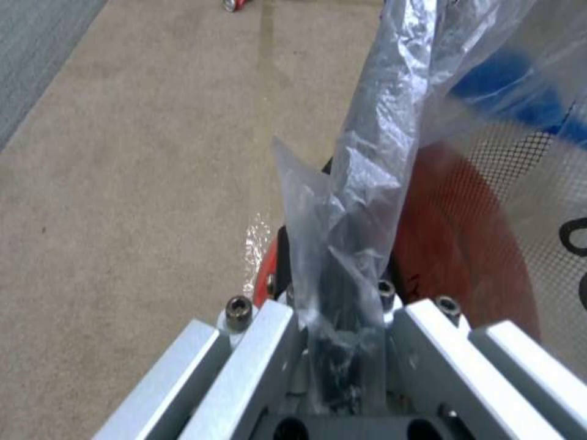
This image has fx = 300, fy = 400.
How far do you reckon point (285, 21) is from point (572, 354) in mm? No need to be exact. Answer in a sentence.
The real-world distance between point (285, 21) and point (572, 354) is approximately 977 mm.
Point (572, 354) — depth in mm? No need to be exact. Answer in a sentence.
The camera sees point (572, 354) at a depth of 185 mm.
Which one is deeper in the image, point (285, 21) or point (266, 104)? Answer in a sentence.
Comparing point (285, 21) and point (266, 104), the more distant object is point (285, 21).
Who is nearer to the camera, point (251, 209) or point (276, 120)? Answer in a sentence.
Comparing point (251, 209) with point (276, 120), the nearer to the camera is point (251, 209).
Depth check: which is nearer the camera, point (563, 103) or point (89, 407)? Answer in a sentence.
Comparing point (563, 103) and point (89, 407), the smaller distance from the camera belongs to point (563, 103).
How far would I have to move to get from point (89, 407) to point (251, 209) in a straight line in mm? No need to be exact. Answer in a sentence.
Point (89, 407) and point (251, 209) are 329 mm apart.
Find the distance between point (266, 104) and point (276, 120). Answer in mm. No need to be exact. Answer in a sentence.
In the real scene, point (266, 104) and point (276, 120) are separated by 53 mm, point to point.
